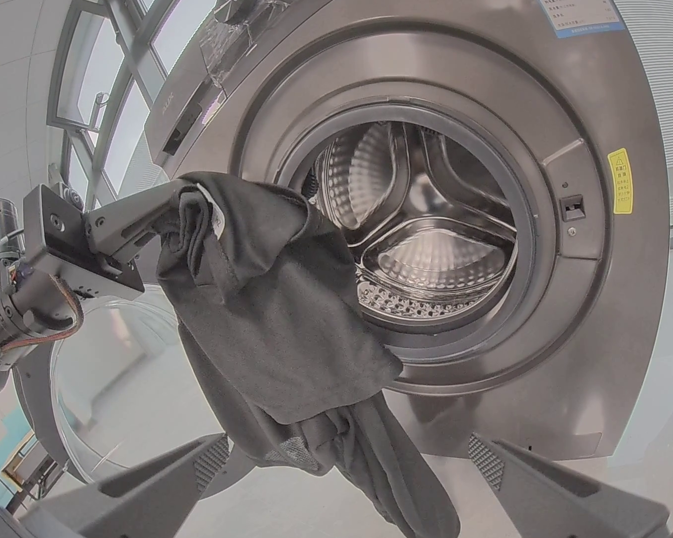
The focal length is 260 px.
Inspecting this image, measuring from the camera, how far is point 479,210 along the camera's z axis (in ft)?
1.54

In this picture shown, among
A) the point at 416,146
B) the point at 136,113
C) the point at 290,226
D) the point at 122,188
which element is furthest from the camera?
the point at 122,188

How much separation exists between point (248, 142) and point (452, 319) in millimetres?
364

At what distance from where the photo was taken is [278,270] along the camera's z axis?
153 mm

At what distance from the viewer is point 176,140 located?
33.7 centimetres

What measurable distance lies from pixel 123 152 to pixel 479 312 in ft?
8.51

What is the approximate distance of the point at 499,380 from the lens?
280 millimetres

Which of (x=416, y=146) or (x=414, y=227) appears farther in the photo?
(x=414, y=227)

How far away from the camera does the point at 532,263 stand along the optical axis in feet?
0.69

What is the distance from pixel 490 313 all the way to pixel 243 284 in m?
0.28

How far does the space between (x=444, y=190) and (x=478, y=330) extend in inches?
12.24

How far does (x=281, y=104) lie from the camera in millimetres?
259

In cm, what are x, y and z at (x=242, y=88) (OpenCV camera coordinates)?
(-10.5, -20.6, 25.6)

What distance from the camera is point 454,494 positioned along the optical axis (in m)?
0.35

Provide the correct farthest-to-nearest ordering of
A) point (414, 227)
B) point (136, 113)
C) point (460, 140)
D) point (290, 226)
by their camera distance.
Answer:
point (136, 113) > point (414, 227) > point (460, 140) > point (290, 226)

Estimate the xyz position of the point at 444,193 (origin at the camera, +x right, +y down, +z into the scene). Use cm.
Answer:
(21.0, -15.2, 48.1)

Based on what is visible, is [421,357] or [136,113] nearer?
[421,357]

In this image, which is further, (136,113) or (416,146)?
(136,113)

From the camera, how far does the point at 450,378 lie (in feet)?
1.06

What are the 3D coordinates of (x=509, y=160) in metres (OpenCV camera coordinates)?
(0.142, -0.095, 0.185)

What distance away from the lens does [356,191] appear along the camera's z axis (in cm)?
58.7

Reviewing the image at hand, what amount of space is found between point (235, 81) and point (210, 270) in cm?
24.4

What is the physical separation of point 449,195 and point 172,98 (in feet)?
1.62
